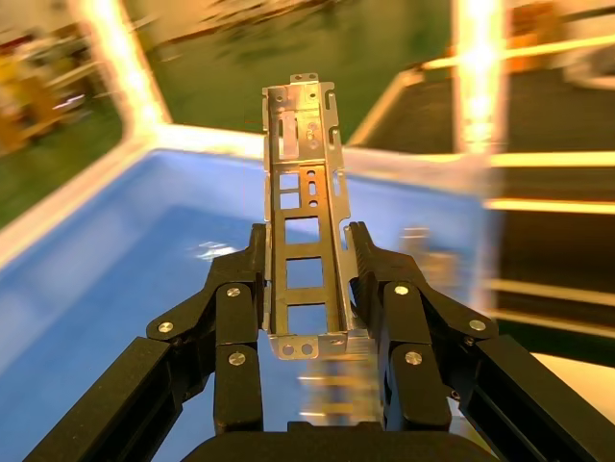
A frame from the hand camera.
Looking through the camera, the spot at pixel (x=263, y=269) is about 5.2 inches away.
Going straight from the spot at pixel (x=346, y=267) to the spot at pixel (x=163, y=270) covers 12.0 inches.
As far as I can tell, the spot at pixel (x=85, y=360) is 13.2 inches from the camera.
The camera sees the spot at pixel (x=229, y=275) at a depth of 5.0 inches.
